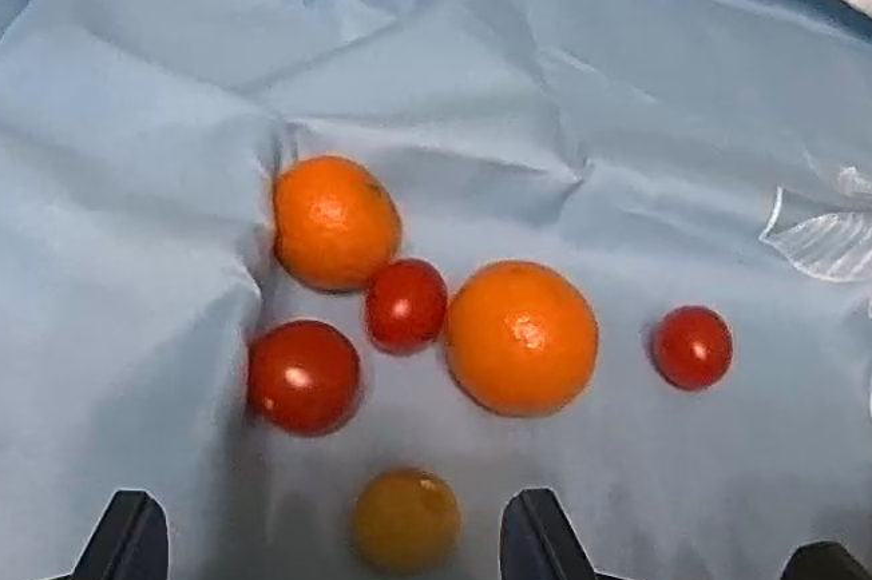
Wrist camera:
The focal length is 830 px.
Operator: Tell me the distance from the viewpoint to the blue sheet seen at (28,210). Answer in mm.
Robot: 231 millimeters.
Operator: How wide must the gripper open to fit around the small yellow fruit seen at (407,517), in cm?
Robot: 3 centimeters.
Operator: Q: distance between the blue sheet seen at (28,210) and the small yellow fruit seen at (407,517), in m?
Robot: 0.14 meters.
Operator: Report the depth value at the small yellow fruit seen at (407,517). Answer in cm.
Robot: 19 centimeters.
